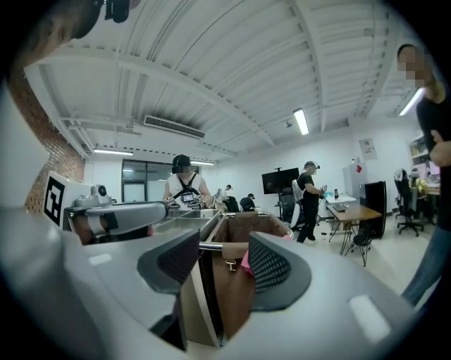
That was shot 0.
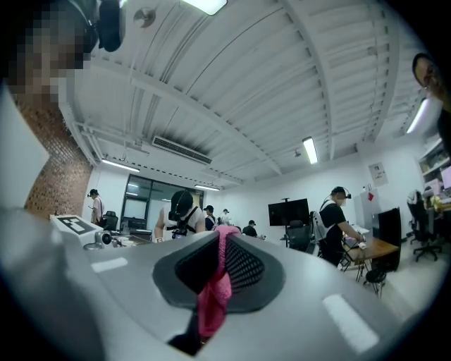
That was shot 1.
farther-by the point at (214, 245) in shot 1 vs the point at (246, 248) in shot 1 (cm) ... 2
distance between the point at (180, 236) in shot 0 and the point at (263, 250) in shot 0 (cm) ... 7
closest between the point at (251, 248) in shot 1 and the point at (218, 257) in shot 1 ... point at (251, 248) in shot 1
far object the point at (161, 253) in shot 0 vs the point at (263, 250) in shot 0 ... point at (263, 250) in shot 0
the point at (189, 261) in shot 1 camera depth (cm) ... 6
